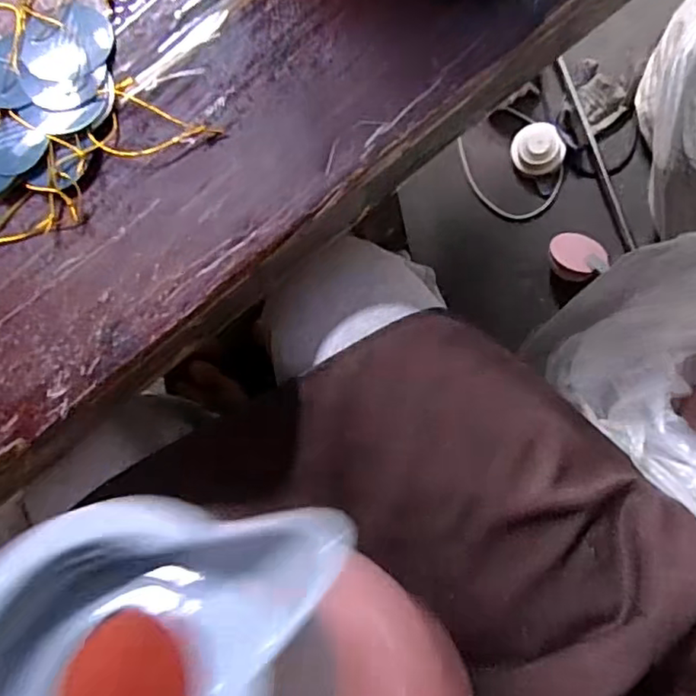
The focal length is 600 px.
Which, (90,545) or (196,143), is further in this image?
(196,143)

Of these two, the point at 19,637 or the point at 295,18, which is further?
the point at 295,18

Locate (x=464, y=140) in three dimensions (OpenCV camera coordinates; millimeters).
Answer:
(190, -339, 979)

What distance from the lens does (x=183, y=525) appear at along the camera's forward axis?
146mm

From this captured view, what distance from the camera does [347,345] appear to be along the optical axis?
0.358 m

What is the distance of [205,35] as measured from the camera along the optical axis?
0.334 metres

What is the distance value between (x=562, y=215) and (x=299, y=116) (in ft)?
2.493

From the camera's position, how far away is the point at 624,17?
0.957 metres

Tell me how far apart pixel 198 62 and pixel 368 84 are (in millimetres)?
98

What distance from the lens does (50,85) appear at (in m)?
0.340

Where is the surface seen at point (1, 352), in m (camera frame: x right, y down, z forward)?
(-0.198, 0.003, 0.343)

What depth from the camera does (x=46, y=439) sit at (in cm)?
34.3

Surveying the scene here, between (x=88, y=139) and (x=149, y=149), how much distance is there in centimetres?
3.5

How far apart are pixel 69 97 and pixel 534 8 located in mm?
256

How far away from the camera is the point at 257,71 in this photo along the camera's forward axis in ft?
1.077

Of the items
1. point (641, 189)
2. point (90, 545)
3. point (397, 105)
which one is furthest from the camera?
point (641, 189)

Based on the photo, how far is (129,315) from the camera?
0.331m

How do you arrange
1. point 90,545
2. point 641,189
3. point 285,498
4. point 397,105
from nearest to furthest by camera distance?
1. point 90,545
2. point 397,105
3. point 285,498
4. point 641,189

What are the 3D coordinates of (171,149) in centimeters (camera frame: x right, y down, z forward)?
(-9.8, -11.0, 33.2)

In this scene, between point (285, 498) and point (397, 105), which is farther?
point (285, 498)

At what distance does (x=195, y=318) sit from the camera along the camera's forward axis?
336 millimetres

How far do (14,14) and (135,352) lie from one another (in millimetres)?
211

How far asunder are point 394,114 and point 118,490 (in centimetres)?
27.7
